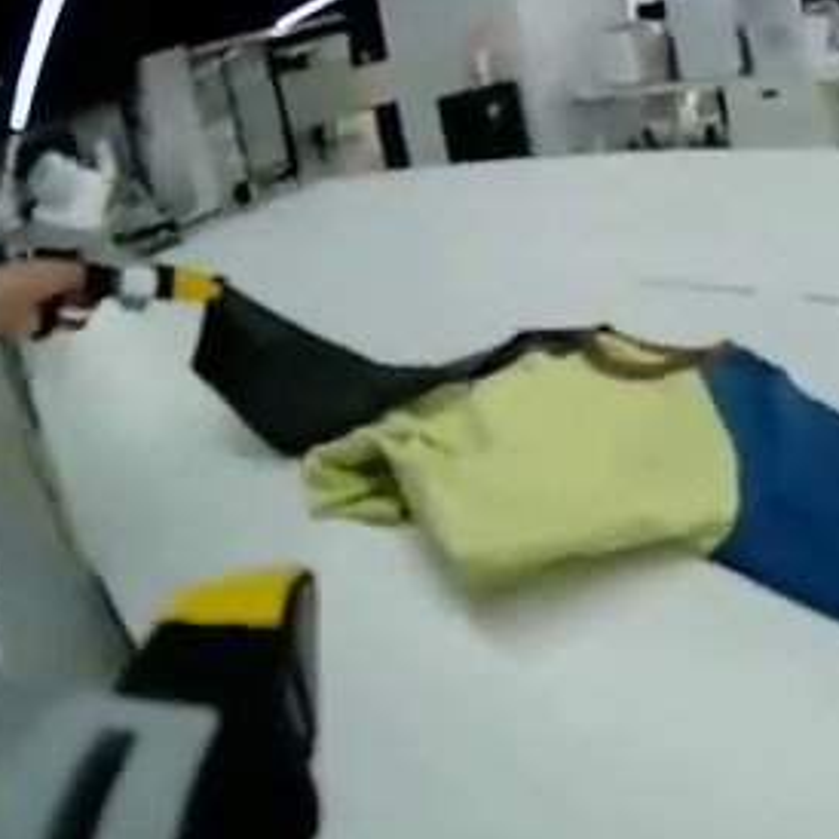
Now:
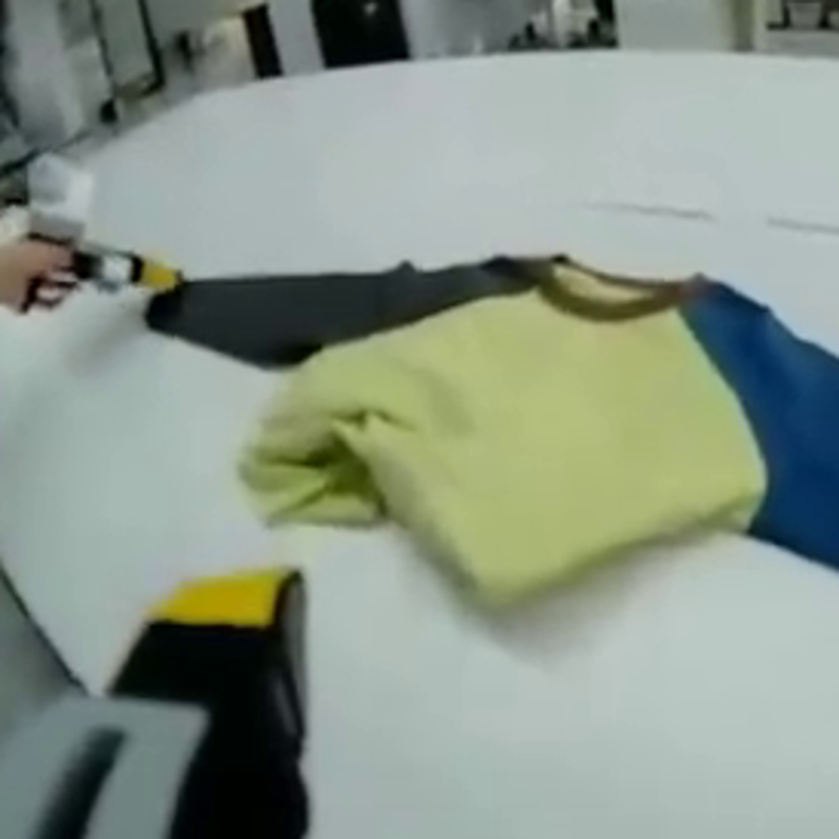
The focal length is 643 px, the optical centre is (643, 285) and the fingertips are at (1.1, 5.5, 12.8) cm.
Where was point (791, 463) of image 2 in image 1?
[765, 500]
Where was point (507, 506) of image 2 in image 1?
[498, 510]
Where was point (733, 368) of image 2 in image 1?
[736, 419]
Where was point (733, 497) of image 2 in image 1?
[704, 523]
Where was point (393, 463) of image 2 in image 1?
[414, 471]
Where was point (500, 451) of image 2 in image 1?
[507, 468]
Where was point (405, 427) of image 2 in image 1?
[439, 447]
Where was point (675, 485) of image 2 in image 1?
[653, 507]
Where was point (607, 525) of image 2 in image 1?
[583, 531]
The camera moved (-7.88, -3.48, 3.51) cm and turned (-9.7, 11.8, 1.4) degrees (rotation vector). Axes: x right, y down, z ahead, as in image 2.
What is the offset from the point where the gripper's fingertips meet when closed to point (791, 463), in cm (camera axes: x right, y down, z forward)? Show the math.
Match in image 1: (765, 500)
Lens distortion: small
With the camera's turn undone = (765, 500) rotated by (9.7, -11.8, -1.4) degrees = (632, 380)
Parallax in x = 632 − 791 = -159 px
Pixels from centre = 632 − 643 = -11 px
Depth = (focal length × move right − pixels from centre × move ahead) ÷ parallax = (643 × (-7.88) − (-11) × 3.51) ÷ (-159) = (-5066.84 − (-38.61)) ÷ (-159) = -5028.23 ÷ (-159) = 31.6 cm
Right of the camera ≈ 7.6 cm
Down from the camera ≈ 9.2 cm
From the fingertips = (right, down, depth) − fingertips = (7.6, 9.2, 31.6) − (1.1, 5.5, 12.8) = (6.5, 3.7, 18.8) cm
Would closing now pinch that exact spot? no
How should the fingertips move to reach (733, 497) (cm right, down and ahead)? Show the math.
Match in image 1: (704, 523)
Lens distortion: small
With the camera's turn undone = (704, 523) rotated by (9.7, -11.8, -1.4) degrees = (575, 405)
Parallax in x = 575 − 733 = -158 px
Pixels from centre = 575 − 643 = -68 px
Depth = (focal length × move right − pixels from centre × move ahead) ÷ parallax = (643 × (-7.88) − (-68) × 3.51) ÷ (-158) = (-5066.84 − (-238.68)) ÷ (-158) = -4828.16 ÷ (-158) = 30.6 cm
Right of the camera ≈ 4.5 cm
Down from the camera ≈ 10.6 cm
From the fingertips = (right, down, depth) − fingertips = (4.5, 10.6, 30.6) − (1.1, 5.5, 12.8) = (3.4, 5.1, 17.8) cm
Would closing now pinch that exact spot? no
